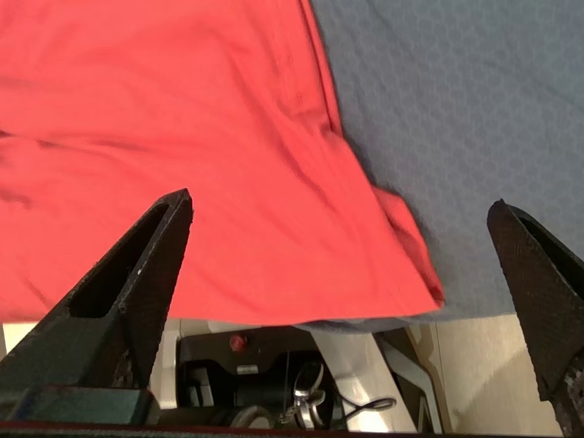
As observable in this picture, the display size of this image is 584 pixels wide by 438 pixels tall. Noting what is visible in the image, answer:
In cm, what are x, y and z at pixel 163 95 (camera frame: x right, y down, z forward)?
(-8.4, -8.1, 26.2)

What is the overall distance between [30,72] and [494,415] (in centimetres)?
89.0

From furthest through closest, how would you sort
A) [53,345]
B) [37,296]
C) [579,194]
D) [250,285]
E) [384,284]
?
[37,296]
[250,285]
[384,284]
[579,194]
[53,345]

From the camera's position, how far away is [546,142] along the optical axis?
19.5 centimetres

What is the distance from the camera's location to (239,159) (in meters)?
0.243

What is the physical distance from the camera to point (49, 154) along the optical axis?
0.312 meters

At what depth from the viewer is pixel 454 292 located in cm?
24.1

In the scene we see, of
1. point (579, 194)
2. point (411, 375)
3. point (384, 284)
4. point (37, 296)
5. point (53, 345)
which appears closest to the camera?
point (53, 345)

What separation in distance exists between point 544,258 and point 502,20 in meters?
0.163

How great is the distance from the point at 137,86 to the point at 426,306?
0.237 m

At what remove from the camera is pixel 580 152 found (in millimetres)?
191

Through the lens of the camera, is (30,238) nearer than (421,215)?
No

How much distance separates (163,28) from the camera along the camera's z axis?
260 mm

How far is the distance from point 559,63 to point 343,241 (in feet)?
0.478

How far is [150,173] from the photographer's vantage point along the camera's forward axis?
0.279 metres

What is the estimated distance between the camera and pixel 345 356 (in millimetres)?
590

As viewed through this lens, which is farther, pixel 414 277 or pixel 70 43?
pixel 70 43

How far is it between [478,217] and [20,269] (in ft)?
1.219

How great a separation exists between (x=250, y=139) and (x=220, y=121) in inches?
0.84

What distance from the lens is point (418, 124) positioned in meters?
0.214

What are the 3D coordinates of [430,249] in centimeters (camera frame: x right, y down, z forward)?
(8.2, 1.8, 23.1)

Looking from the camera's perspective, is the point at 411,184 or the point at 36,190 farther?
the point at 36,190

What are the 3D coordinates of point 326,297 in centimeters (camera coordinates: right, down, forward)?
(2.4, 5.4, 27.0)
